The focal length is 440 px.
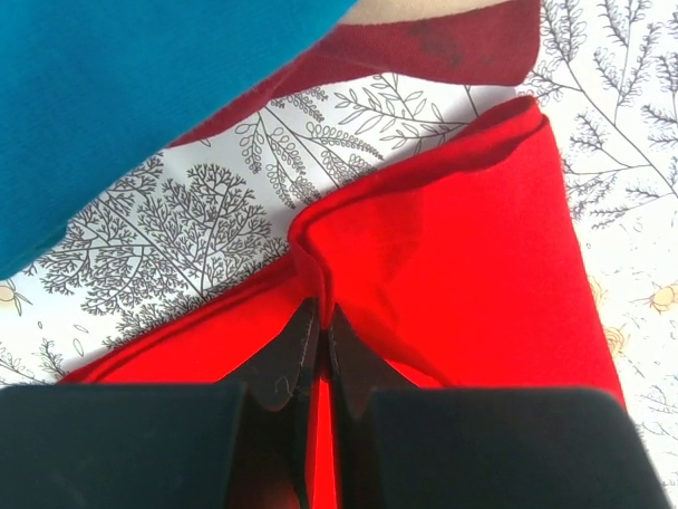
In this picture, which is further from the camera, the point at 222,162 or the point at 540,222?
the point at 540,222

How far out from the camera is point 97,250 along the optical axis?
0.490 ft

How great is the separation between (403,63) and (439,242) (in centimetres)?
7.0

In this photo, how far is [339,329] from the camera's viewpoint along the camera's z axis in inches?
4.45

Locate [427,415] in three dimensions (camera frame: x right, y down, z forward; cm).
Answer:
(0.6, 1.2, 3.2)

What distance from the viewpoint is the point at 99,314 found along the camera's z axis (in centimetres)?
16.2

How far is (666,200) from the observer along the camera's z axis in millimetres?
182

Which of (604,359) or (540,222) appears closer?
(540,222)

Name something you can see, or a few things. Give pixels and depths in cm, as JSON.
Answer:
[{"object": "turquoise t-shirt", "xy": [122, 87], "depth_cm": 5.3}, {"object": "darker red cloth", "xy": [445, 42], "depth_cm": 10.9}]

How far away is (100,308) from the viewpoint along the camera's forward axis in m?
0.161

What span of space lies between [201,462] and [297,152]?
12.5 cm

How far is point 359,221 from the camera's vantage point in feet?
0.512

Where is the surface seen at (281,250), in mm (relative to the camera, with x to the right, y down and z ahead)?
(-21, -1, 162)

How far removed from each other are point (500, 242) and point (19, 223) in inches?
5.90

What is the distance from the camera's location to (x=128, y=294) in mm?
160

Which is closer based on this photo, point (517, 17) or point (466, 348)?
point (517, 17)

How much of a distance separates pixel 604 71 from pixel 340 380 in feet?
0.462

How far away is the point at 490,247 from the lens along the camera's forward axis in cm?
16.7
